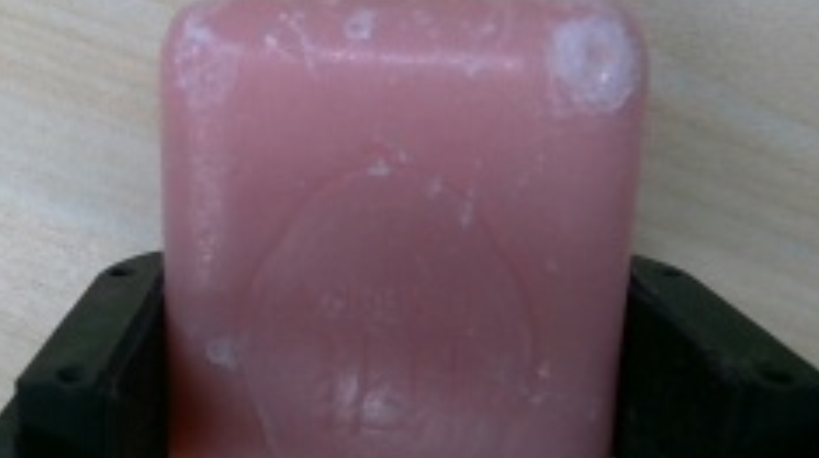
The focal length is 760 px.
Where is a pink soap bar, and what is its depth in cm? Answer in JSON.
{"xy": [404, 127], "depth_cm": 7.1}
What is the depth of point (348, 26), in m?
0.07
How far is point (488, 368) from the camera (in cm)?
7.6
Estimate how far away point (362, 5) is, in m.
0.07
